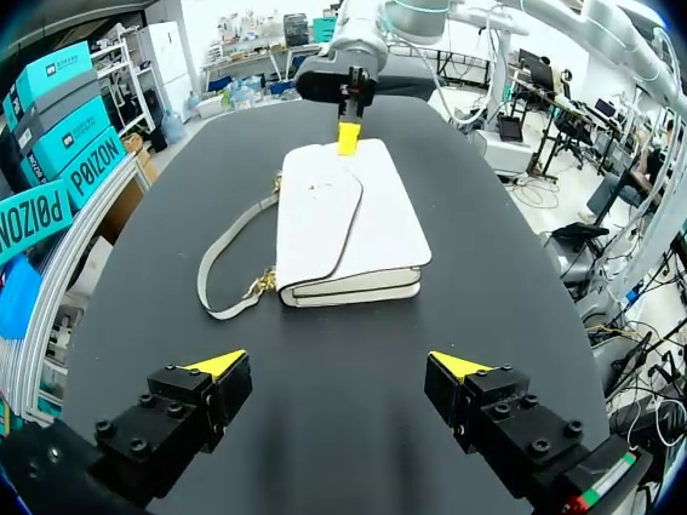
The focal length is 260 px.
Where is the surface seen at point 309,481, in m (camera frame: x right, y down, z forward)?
(-0.026, 0.176, 0.143)

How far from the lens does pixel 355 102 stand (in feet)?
0.999

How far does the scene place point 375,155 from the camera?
285 millimetres

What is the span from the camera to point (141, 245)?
32.2 cm

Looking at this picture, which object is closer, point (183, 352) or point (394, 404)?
point (394, 404)

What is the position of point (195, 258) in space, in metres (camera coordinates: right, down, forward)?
(-0.192, 0.000, 0.295)

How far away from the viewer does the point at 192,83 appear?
3.190 m

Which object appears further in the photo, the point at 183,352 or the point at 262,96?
the point at 262,96

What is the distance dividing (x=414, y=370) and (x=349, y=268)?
0.106m

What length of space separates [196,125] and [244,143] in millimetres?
3751

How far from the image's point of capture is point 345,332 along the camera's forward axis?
8.98 inches

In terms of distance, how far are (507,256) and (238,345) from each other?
0.322m

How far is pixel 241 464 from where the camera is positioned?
14.9 cm

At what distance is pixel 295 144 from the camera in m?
0.472

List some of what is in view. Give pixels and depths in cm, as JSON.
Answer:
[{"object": "grey shoulder strap", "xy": [205, 273], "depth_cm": 27.7}, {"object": "white leather flap handbag", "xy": [349, 223], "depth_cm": 22.4}]

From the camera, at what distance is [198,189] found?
0.401 meters

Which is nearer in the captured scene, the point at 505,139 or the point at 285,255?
the point at 285,255

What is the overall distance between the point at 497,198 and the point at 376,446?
0.375 metres
